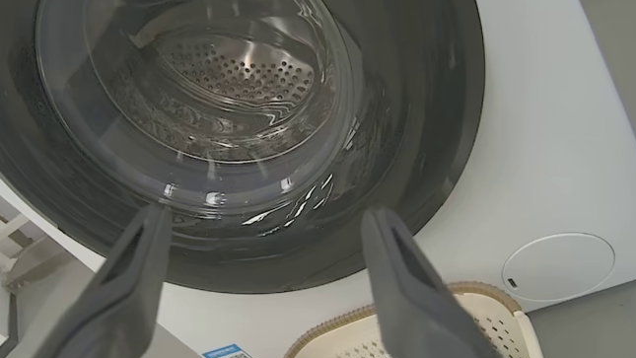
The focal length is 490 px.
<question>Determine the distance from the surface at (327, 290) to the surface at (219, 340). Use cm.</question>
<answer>~18.9 centimetres</answer>
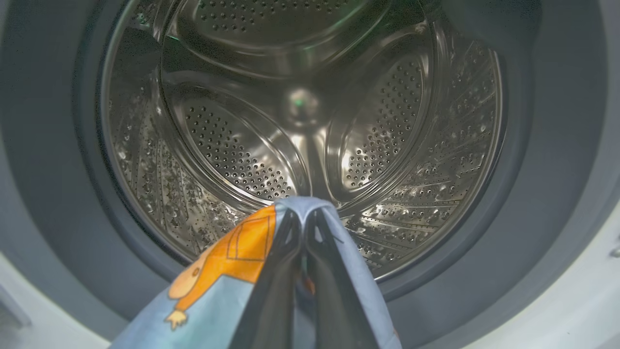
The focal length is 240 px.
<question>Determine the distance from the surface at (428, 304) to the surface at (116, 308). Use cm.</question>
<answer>~23.1 centimetres</answer>
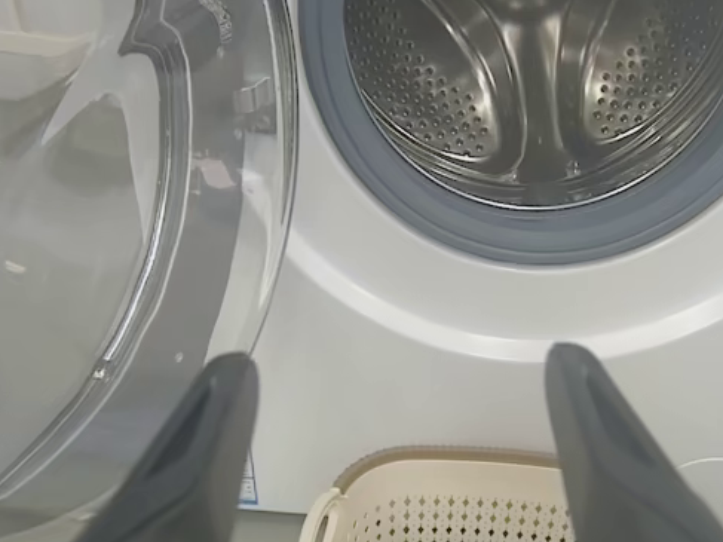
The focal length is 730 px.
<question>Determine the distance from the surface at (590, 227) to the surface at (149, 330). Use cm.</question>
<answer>~31.2 centimetres</answer>
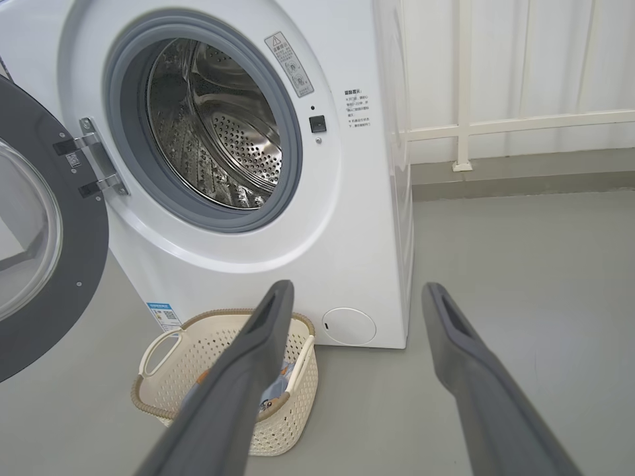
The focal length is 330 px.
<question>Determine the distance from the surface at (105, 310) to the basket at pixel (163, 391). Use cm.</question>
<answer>~56.5 centimetres</answer>
